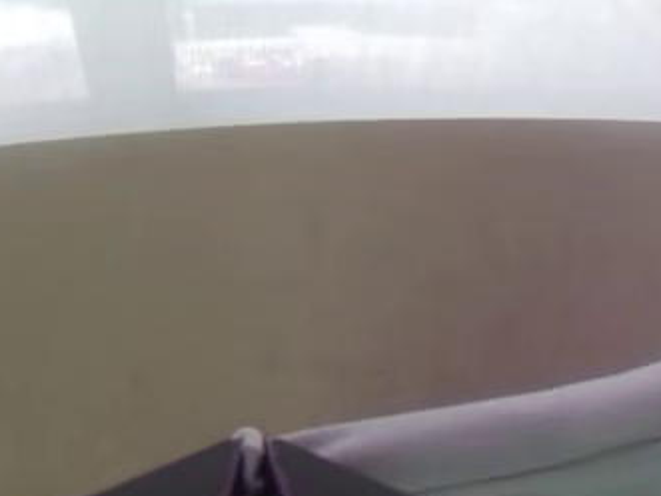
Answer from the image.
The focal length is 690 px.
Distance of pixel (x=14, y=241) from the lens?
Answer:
311 mm
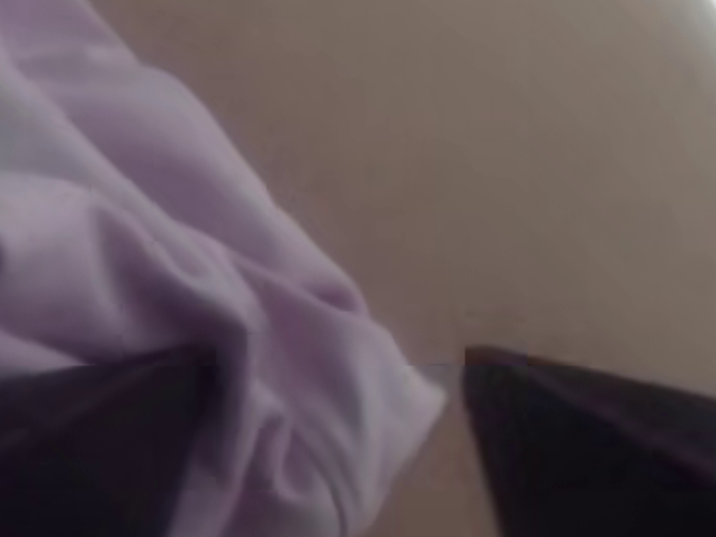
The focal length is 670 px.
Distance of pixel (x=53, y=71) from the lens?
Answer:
141 mm
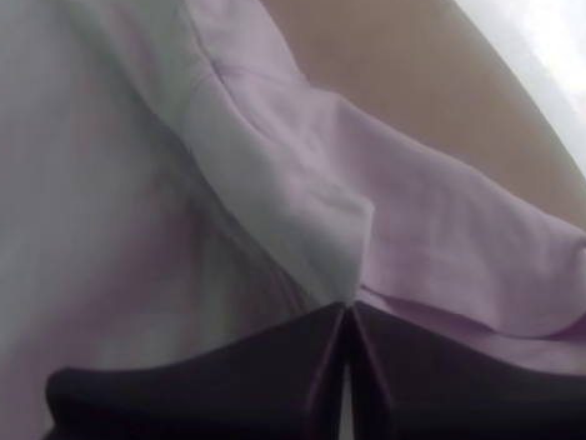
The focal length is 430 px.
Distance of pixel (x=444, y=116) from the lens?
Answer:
190 mm
